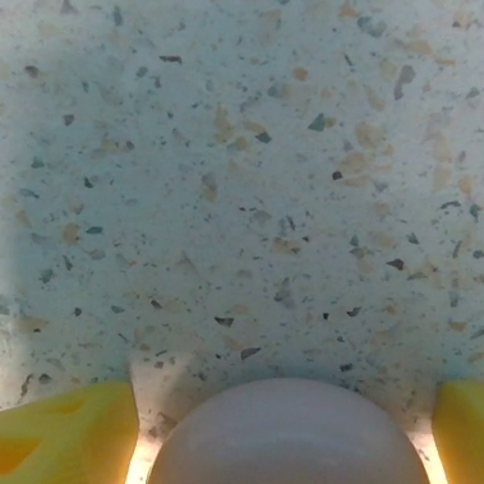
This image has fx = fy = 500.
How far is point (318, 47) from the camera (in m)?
0.073
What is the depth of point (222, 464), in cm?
7.4
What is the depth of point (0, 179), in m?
0.080
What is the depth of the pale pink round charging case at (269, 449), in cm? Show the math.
Real span ≈ 4.1 cm
Edge pixels: (160, 449), (415, 449)
Span in the image = 415 − 160 = 255 px
Distance from the camera = focal length × real span / span in the image = 500 × 4.1 / 255 = 8.0 cm
